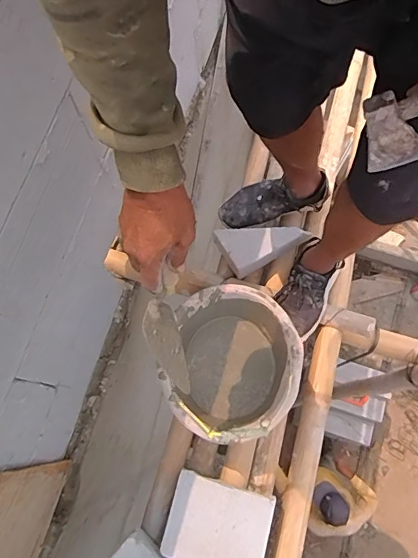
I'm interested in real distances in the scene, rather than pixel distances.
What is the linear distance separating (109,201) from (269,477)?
2.273 ft

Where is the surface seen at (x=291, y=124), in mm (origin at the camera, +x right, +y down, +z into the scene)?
(150, -281, 801)

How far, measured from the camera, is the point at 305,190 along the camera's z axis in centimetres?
106.8

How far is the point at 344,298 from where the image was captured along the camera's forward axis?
3.572ft

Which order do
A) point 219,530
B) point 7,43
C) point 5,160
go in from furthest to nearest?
point 219,530 → point 5,160 → point 7,43

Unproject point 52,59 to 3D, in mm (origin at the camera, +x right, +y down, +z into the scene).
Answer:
(-213, -298, 598)

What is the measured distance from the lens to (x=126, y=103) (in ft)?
1.311

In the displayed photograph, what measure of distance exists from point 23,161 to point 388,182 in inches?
19.70

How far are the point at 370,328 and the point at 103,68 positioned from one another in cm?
86.3

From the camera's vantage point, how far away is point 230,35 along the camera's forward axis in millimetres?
638

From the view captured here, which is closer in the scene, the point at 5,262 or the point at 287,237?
the point at 5,262

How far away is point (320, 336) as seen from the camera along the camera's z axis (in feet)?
3.498

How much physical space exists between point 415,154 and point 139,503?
241.1 cm

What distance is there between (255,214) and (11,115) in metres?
0.681

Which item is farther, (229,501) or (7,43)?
(229,501)

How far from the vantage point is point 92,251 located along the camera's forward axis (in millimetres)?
915

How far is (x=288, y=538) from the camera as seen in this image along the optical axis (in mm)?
939

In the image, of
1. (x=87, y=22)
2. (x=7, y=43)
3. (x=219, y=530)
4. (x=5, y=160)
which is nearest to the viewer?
(x=87, y=22)

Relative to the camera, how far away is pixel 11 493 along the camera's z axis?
2.674 feet

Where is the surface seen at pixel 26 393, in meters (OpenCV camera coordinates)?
(-0.326, 0.205, 0.788)

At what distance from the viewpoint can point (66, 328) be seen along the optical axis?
0.884 meters

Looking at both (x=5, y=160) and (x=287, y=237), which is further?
(x=287, y=237)

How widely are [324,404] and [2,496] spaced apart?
680 mm
